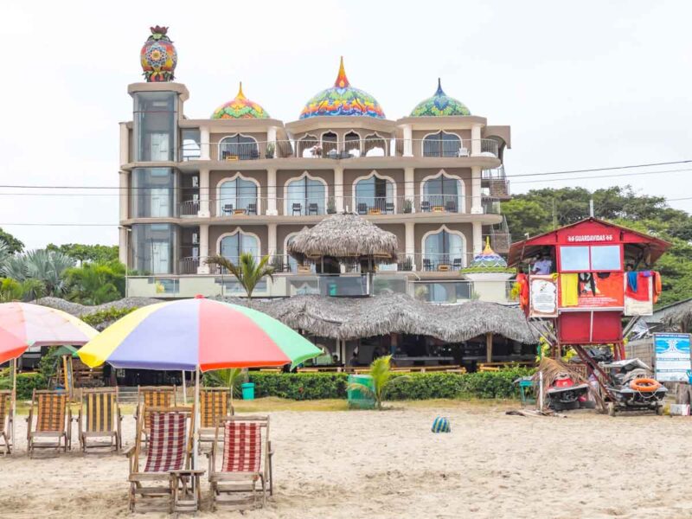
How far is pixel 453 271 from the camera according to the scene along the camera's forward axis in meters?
44.7

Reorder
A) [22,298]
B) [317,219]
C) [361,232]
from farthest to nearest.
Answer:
[317,219] > [22,298] > [361,232]

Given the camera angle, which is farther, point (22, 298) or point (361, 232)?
point (22, 298)

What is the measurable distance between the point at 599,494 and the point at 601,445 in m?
4.39

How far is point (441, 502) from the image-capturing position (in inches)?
377

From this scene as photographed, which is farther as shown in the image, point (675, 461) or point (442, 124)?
point (442, 124)

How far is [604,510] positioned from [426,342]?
20454 mm

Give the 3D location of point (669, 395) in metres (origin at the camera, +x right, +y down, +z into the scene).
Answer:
(8.12, 3.42, 23.56)

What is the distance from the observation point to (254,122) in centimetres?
4609

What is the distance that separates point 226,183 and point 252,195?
140cm

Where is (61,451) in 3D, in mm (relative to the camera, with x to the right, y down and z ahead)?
(-4175, 2828, 13773)

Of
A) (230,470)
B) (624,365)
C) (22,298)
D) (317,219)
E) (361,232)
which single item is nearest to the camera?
(230,470)

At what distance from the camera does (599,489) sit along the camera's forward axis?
10.1 meters

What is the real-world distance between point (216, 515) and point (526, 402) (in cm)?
1432

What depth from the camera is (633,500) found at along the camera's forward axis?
374 inches

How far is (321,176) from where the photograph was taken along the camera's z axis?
46.2 metres

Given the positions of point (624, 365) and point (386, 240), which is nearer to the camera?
point (624, 365)

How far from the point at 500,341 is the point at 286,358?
21.9 m

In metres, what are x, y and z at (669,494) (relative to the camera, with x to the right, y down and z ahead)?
(3.37, 2.45, 9.77)

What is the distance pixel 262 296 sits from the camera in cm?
3294

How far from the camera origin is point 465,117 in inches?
1817

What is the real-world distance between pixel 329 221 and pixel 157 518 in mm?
20600

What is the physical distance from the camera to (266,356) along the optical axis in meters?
8.34
